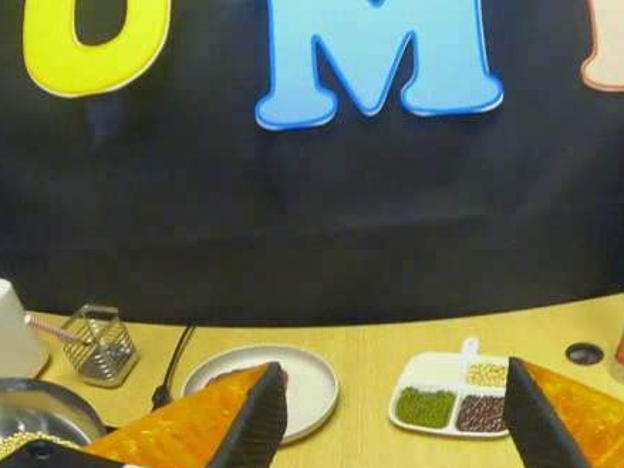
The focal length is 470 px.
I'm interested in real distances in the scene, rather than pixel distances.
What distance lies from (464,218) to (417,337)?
0.216m

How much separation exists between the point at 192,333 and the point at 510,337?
50.4 centimetres

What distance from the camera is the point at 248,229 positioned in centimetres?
68.4

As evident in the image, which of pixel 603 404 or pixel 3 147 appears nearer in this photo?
pixel 603 404

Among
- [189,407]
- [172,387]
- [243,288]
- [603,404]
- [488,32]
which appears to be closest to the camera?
[603,404]

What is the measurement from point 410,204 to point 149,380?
1.592 feet

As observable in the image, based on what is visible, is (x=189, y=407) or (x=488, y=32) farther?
(x=488, y=32)

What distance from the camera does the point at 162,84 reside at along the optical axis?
60.7 centimetres

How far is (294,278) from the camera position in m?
0.707

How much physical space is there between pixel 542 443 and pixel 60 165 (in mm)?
778

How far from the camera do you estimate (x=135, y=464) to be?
8.9 cm

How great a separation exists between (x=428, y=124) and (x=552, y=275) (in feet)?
1.119

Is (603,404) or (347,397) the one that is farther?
(347,397)

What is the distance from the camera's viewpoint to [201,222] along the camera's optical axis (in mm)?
689

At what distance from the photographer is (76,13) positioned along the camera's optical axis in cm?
57.1

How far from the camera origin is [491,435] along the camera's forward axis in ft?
1.423

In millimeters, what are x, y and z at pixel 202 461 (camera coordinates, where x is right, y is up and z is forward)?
(-28, -62, 94)

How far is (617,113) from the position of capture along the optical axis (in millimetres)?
535

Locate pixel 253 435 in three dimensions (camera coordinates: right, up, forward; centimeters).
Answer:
(-1.9, -6.5, 11.8)

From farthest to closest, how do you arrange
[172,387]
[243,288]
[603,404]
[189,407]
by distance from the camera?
[243,288]
[172,387]
[189,407]
[603,404]

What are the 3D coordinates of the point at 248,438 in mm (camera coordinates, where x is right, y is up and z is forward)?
(-20, -64, 114)

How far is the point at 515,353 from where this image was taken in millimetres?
572

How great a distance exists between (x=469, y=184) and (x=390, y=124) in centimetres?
15.0
